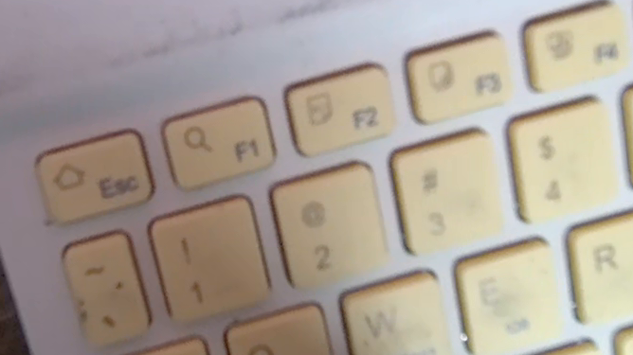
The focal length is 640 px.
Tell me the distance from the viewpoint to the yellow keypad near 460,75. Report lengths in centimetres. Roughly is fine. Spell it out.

Nine centimetres.

